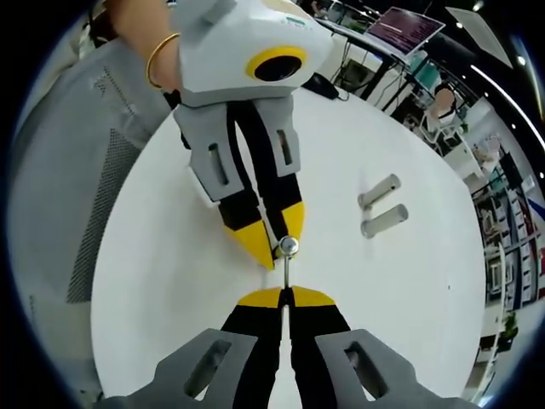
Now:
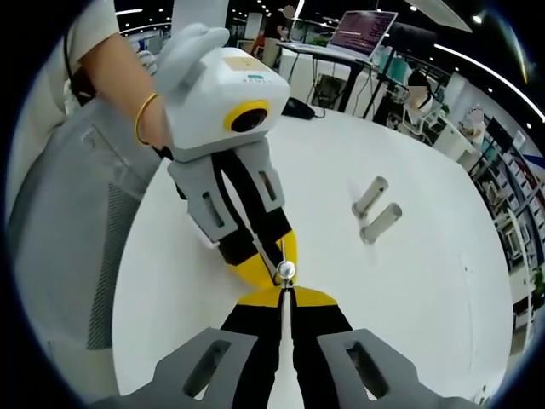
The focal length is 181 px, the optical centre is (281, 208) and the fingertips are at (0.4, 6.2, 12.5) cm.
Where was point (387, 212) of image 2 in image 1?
[393, 211]
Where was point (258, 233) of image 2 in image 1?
[264, 198]
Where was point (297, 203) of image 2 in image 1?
[310, 179]
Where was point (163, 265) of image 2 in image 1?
[155, 220]
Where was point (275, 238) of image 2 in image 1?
[282, 206]
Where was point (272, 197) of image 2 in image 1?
[287, 161]
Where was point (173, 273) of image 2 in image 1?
[165, 229]
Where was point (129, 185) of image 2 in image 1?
[133, 133]
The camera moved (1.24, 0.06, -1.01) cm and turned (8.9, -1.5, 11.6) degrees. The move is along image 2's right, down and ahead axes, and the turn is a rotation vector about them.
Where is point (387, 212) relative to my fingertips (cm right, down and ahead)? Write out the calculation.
Match in image 1: (393, 211)
Lens distortion: too large to triangulate
Estimated depth ≈ 17.7 cm
Right of the camera ≈ 11.7 cm
Down from the camera ≈ 0.4 cm
Offset = (right, down, depth) - fingertips = (11.7, 0.4, 17.7) - (0.4, 6.2, 12.5) = (11.3, -5.8, 5.2) cm
Would closing now pinch that exact spot? no
